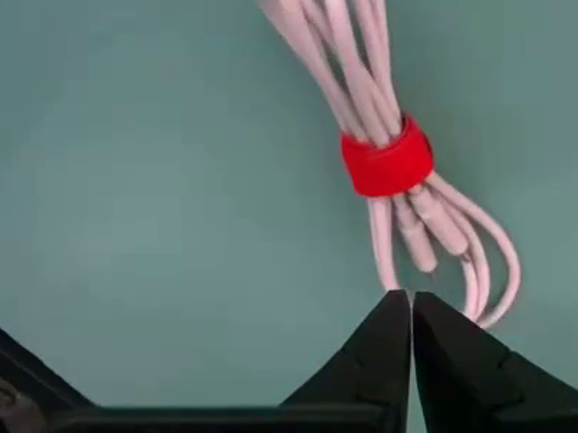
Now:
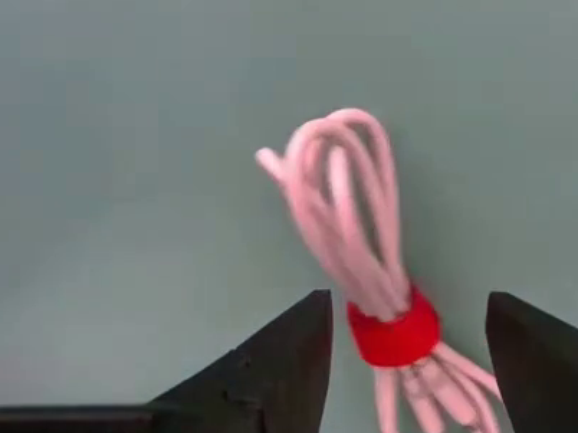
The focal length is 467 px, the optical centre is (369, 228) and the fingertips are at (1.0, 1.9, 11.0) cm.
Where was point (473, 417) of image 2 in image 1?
[465, 248]
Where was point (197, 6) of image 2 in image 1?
out of view
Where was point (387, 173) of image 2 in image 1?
out of view
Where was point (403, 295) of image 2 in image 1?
[396, 119]
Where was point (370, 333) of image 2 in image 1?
[363, 159]
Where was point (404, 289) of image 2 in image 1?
[397, 114]
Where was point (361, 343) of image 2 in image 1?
[354, 173]
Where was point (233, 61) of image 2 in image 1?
out of view
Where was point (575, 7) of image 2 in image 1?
out of view
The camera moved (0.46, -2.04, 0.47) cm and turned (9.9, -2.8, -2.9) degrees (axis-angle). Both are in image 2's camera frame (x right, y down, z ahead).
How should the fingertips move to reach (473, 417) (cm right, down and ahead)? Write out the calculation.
Match in image 1: (465, 248)
Lens distortion: small
Corrected for the turn = (465, 248) rotated by (-9.9, 2.8, 2.9) degrees = (488, 337)
Parallax in y = 337 − 417 = -80 px
Pixels from centre = 337 − 228 = 109 px
Depth = (focal length × move down − pixels from centre × move ahead) ÷ parallax = (467 × (-2.04) − 109 × 0.47) ÷ (-80) = (-952.68 − 51.23) ÷ (-80) = -1003.91 ÷ (-80) = 12.5 cm
Right of the camera = (x − centre x) × depth ÷ focal length = (473 − 369) × 12.5 ÷ 467 = 2.8 cm
Down from the camera = (y − centre y) × depth ÷ focal length = (417 − 228) × 12.5 ÷ 467 = 5.1 cm
From the fingertips = (right, down, depth) − fingertips = (2.8, 5.1, 12.5) − (1.0, 1.9, 11.0) = (1.8, 3.2, 1.5) cm
Between the fingers? no
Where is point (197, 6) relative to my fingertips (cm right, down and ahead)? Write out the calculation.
Match in image 1: out of view, so can't triangulate
Depth ≈ 10.2 cm
Right of the camera = (x − centre x) × depth ÷ focal length = (197 − 369) × 10.2 ÷ 467 = -3.8 cm
Down from the camera = (y − centre y) × depth ÷ focal length = (6 − 228) × 10.2 ÷ 467 = -4.8 cm
From the fingertips = (right, down, depth) − fingertips = (-3.8, -4.8, 10.2) − (1.0, 1.9, 11.0) = (-4.8, -6.7, -0.8) cm
Between the fingers? no
